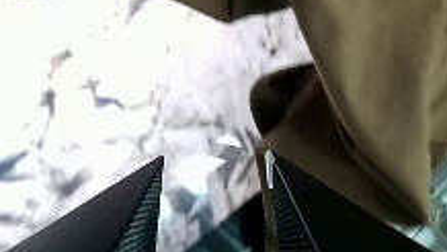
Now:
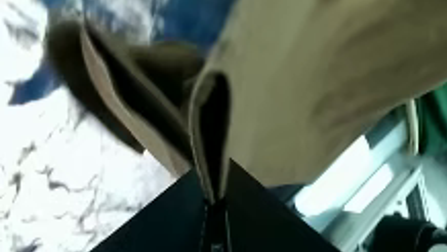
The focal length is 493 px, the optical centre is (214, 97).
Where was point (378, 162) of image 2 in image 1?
out of view
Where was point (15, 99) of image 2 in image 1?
out of view
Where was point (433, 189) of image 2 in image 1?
out of view
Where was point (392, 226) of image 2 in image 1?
out of view
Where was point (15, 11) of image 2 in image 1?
out of view
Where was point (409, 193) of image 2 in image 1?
out of view
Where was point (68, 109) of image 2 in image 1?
out of view
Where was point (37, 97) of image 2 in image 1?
out of view
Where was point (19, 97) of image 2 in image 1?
out of view
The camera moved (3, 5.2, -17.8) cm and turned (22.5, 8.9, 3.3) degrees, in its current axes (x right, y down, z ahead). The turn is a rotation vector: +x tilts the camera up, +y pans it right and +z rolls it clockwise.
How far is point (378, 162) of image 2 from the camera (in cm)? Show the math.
In image 1: out of view, so can't triangulate
Depth ≈ 83.1 cm
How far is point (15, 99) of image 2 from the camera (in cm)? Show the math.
In image 1: out of view, so can't triangulate
Depth ≈ 45.0 cm
